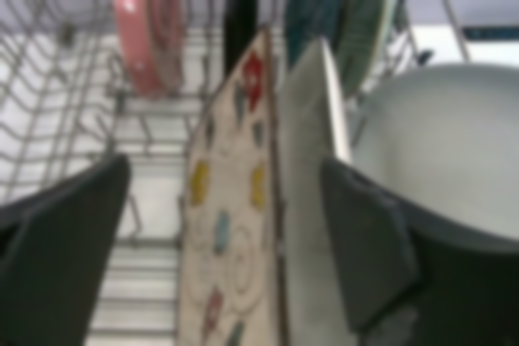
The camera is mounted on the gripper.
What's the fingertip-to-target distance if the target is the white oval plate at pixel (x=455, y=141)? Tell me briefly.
Distance is 217 millimeters.
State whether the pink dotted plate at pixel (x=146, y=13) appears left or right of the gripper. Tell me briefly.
The answer is left.
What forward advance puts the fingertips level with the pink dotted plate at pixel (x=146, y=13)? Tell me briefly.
I'd say 215 millimeters.
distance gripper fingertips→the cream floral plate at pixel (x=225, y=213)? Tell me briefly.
About 139 millimeters straight-line.
